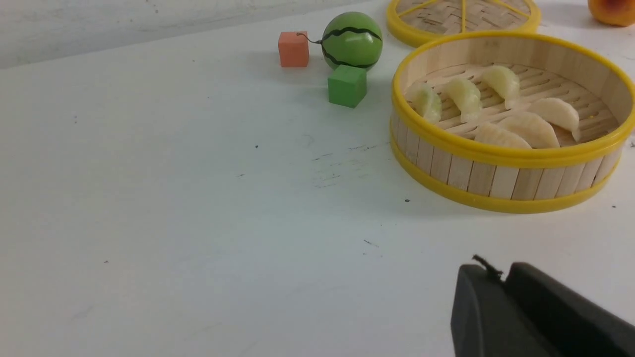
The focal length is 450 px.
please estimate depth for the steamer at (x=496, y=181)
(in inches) 14.9
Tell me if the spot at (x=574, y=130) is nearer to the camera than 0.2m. no
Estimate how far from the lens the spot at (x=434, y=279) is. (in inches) 13.8
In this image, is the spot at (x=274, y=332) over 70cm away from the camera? no
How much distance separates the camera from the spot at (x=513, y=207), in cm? 39.0
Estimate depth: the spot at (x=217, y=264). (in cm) 37.5
